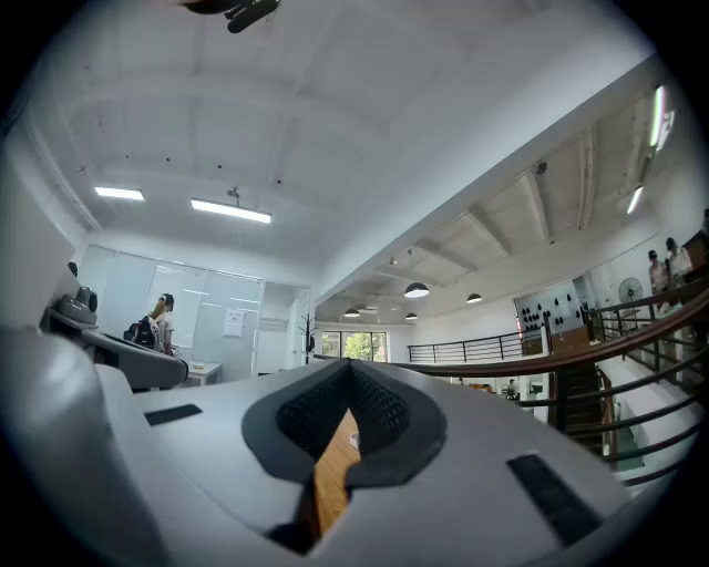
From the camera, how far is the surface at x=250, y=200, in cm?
291.1 centimetres
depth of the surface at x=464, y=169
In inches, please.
39.4 inches
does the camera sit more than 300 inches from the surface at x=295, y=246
nope
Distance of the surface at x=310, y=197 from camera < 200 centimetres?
nope
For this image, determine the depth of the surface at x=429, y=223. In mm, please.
1380 millimetres
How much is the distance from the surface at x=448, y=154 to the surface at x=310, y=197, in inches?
95.4 inches
